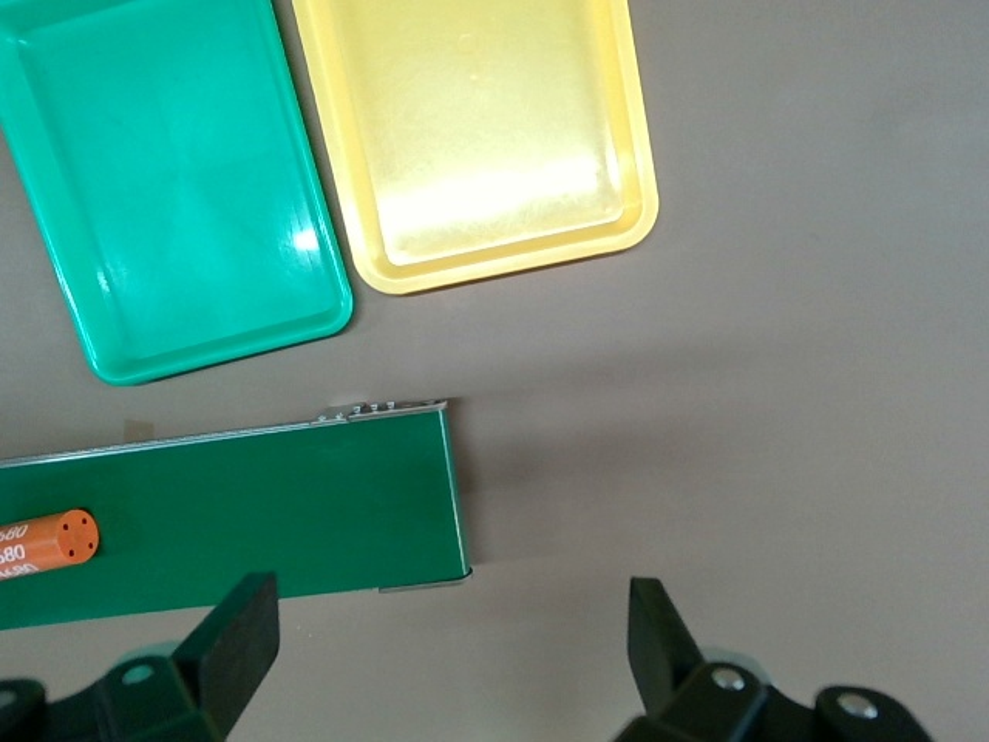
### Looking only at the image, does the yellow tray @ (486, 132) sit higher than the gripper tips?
Yes.

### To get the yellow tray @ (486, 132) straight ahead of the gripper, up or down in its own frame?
You'd move up.

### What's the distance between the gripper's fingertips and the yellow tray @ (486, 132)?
Around 0.448 m to the yellow tray @ (486, 132).

